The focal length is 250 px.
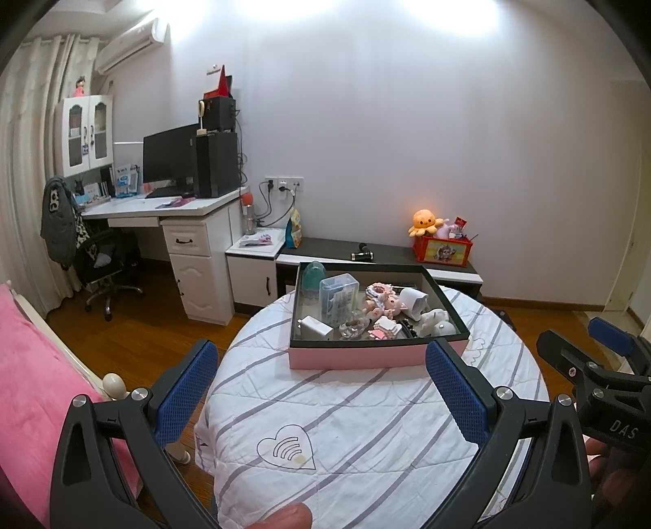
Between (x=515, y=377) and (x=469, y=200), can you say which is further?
(x=469, y=200)

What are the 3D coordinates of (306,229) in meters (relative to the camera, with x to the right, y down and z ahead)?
(-0.083, -0.247, 1.623)

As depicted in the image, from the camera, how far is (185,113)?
1.349 meters

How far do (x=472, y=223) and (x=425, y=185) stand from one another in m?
0.424

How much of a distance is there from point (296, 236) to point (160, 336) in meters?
1.054

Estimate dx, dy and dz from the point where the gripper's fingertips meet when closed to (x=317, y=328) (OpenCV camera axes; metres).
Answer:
(-0.002, 0.057, 0.239)

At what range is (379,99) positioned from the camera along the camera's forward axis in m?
1.182

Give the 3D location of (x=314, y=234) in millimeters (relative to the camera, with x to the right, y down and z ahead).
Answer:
(-30, -213, 1631)

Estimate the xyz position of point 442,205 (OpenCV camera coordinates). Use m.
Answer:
(0.770, -0.391, 1.407)

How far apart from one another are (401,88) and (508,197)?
988mm

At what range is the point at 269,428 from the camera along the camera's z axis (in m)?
0.255

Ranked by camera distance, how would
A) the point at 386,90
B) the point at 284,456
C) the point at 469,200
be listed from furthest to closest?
the point at 469,200, the point at 386,90, the point at 284,456

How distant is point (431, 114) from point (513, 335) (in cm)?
132.3

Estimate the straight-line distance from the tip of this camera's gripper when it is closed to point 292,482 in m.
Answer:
0.206

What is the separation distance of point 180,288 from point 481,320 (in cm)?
146.6

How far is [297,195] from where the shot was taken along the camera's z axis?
5.016 ft

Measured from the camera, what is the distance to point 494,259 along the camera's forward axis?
1.491 m

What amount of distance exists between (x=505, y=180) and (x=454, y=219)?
0.480 meters

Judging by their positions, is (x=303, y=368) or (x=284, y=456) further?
(x=303, y=368)

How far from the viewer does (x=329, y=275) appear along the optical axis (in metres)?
0.535

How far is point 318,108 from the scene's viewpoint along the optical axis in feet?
4.141

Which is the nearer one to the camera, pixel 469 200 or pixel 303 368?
pixel 303 368

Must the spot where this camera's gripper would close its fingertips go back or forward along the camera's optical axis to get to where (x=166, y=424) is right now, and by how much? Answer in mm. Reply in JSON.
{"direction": "back", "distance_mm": 72}

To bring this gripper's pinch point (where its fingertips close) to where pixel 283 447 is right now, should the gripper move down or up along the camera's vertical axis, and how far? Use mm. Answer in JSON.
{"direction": "down", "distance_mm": 172}

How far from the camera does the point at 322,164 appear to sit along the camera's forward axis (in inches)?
55.88

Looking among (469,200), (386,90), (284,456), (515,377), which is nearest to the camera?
(284,456)

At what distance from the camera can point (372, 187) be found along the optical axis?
1.436 m
